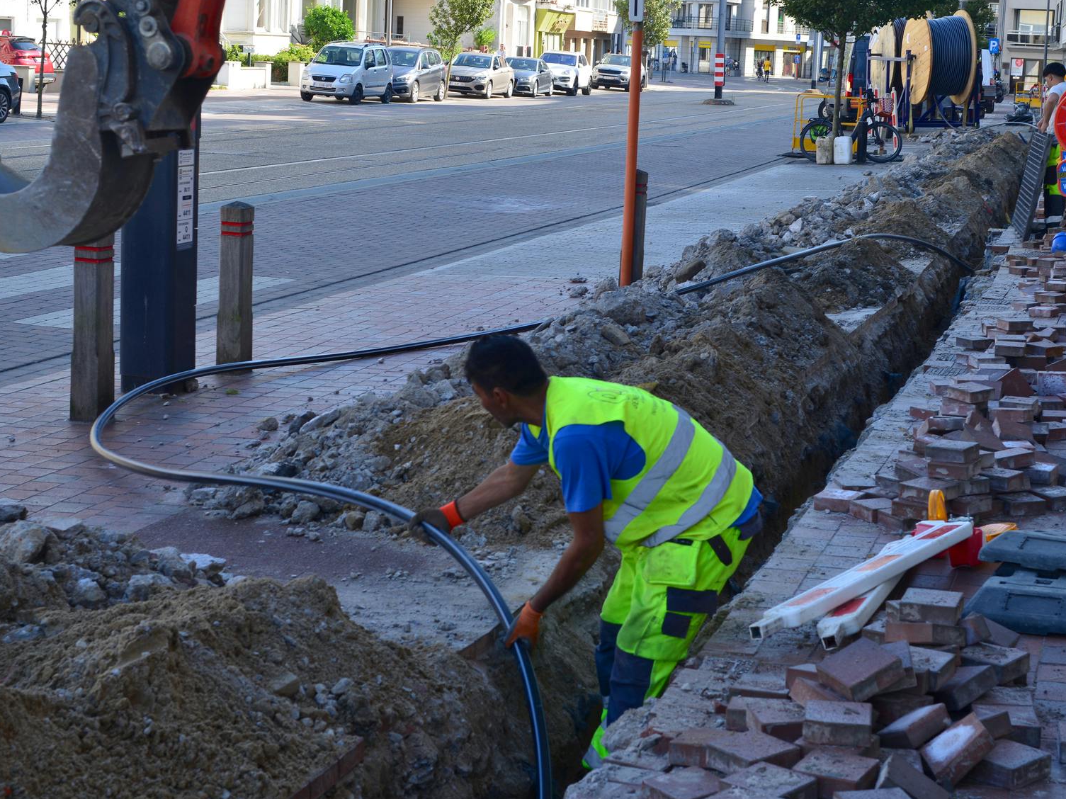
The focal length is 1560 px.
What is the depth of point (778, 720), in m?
4.254
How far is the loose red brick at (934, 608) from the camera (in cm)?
479.3
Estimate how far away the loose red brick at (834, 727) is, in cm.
413.3
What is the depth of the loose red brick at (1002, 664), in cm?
481.2
